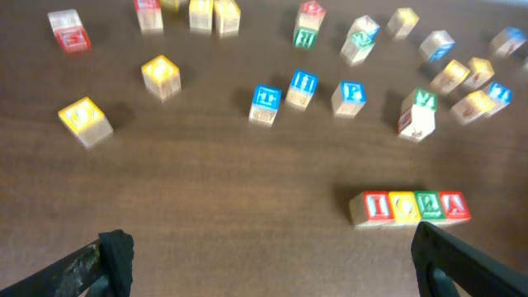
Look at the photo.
Give me the width of the blue-faced cube seen at (349, 97), please. Answer in cm. Tell me briefly.
About 4.3 cm across.
Which one is deeper in the image, the yellow block seen at (81, 115) or the blue-faced cube seen at (349, 97)? Tell me briefly.
Looks like the blue-faced cube.
